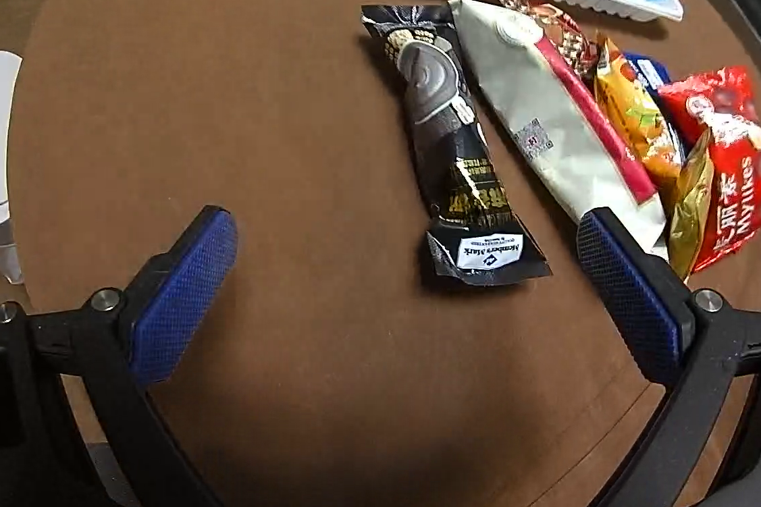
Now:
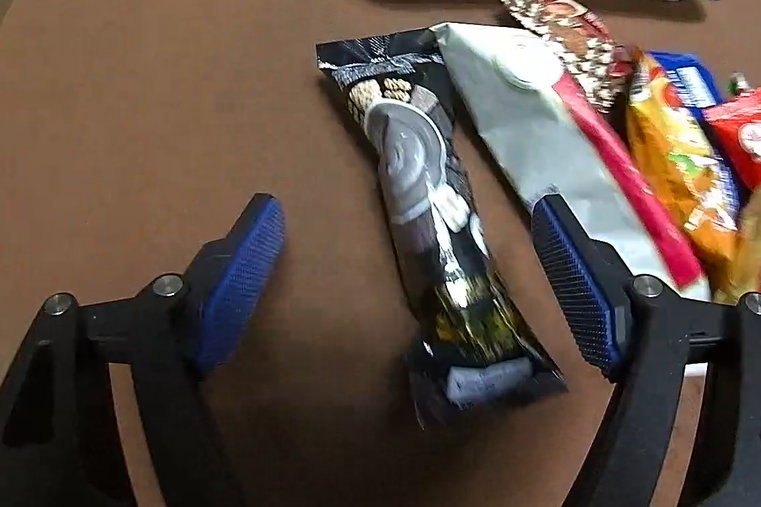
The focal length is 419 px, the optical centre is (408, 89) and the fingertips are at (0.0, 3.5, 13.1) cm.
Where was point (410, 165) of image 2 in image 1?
[434, 80]
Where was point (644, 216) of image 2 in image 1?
[606, 141]
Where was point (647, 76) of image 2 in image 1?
[609, 56]
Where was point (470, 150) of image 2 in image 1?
[472, 96]
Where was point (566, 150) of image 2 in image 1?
[545, 90]
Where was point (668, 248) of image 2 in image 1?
[626, 167]
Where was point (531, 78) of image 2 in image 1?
[520, 38]
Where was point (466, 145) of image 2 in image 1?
[470, 91]
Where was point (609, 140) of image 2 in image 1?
[577, 84]
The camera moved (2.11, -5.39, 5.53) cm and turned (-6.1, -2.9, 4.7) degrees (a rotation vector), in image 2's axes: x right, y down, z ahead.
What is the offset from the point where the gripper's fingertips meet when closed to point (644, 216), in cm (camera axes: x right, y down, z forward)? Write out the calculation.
In image 1: (606, 141)
Lens distortion: too large to triangulate
Estimated depth ≈ 14.7 cm
Right of the camera ≈ 9.8 cm
Down from the camera ≈ 5.2 cm
Offset = (right, down, depth) − fingertips = (9.8, 5.2, 14.7) − (0.0, 3.5, 13.1) = (9.8, 1.7, 1.6) cm
Between the fingers? no
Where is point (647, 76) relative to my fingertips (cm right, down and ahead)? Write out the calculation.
In image 1: (609, 56)
Lens distortion: large, but it has little effect on this depth
Corrected for the turn = (609, 56) rotated by (6.1, 2.9, -4.7) degrees = (634, -9)
Disparity in y = -9 − 76 = -85 px
Pixels from centre = -9 − 89 = -98 px
Depth = (focal length × move down − pixels from centre × move ahead) ÷ disparity = (419 × (-5.39) − (-98) × 5.53) ÷ (-85) = (-2258.41 − (-541.94)) ÷ (-85) = -1716.47 ÷ (-85) = 20.2 cm
Right of the camera ≈ 13.1 cm
Down from the camera ≈ -0.7 cm
Offset = (right, down, depth) − fingertips = (13.1, -0.7, 20.2) − (0.0, 3.5, 13.1) = (13.1, -4.2, 7.1) cm
Between the fingers? no
